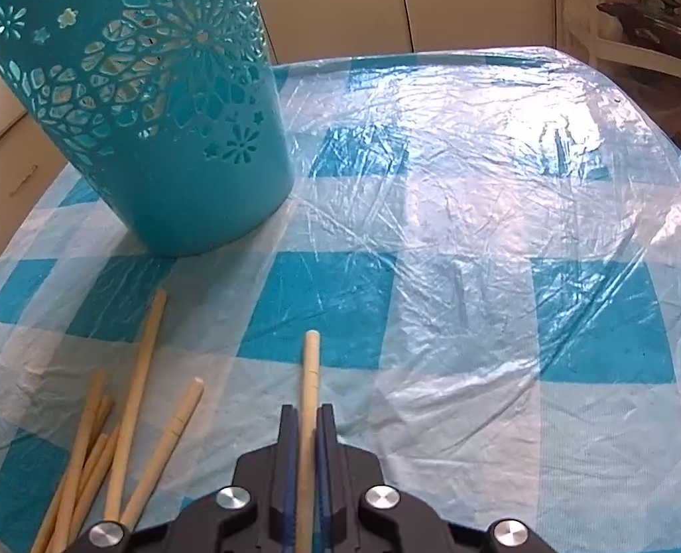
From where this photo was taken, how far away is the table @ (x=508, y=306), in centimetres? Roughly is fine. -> 15 cm
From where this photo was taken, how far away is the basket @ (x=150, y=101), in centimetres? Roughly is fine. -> 13 cm
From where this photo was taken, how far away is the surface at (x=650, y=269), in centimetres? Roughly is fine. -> 14 cm
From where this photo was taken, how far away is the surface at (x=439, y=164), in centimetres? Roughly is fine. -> 21 cm
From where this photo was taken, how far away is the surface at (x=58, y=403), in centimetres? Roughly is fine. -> 15 cm
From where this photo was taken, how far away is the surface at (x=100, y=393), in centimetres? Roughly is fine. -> 15 cm
